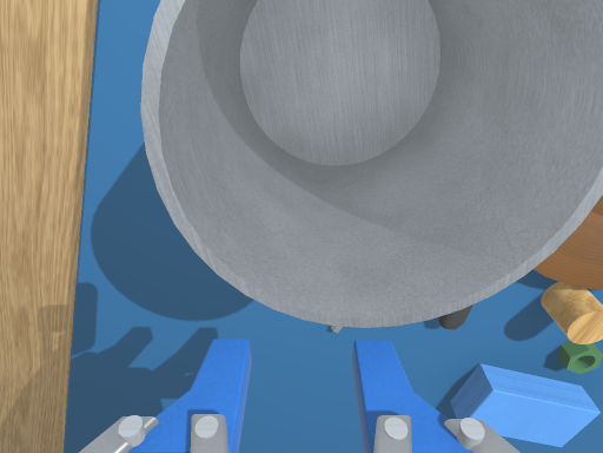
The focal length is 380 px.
**Question:** Between the mug seen at (x=375, y=145) and the block seen at (x=524, y=405), which is nearer the lens?
**Answer:** mug

**Question:** Please determine how far apart the block seen at (x=524, y=405) and the nut seen at (x=582, y=362) are. [inches]
**Answer:** 1.8

**Question:** How far would I have to move to get from the mug seen at (x=375, y=145) to the cylinder seen at (x=575, y=312) in a straight line? [inches]
**Answer:** 5.5

**Question:** quick q: pixel (x=7, y=125) under 60 inches from the cam?
**Answer:** Yes.

